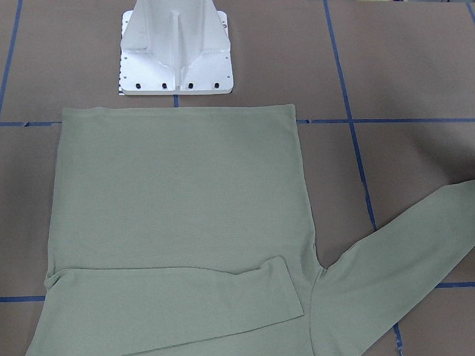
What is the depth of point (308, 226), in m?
0.90
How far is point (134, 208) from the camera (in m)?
0.91
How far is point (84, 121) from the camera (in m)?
0.98
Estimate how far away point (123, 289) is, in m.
0.83
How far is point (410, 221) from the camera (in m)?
0.92
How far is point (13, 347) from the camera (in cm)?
78.1
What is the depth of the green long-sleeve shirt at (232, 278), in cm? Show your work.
Edge pixels: (52, 248), (411, 308)
Actual size ≈ 69.4 cm
Apparent size = √((411 − 52)² + (308 − 248)²) = 364 px
Focal length ≈ 440 px
Depth = focal length × actual size ÷ apparent size = 440 × 69.4 ÷ 364 = 83.9 cm
